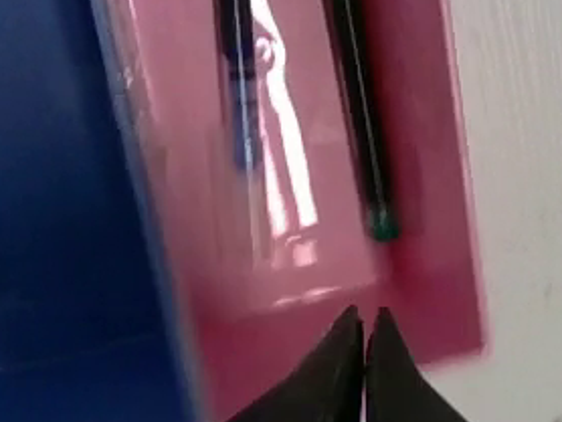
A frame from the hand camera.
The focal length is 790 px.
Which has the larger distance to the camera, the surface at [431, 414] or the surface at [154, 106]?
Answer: The surface at [154, 106].
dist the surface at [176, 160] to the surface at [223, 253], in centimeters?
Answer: About 3.2 cm.
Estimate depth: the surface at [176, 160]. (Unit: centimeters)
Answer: About 24.3 cm.
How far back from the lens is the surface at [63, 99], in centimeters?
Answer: About 23.6 cm.
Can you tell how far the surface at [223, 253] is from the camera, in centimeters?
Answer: About 25.1 cm.
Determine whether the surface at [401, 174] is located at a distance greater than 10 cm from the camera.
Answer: Yep.
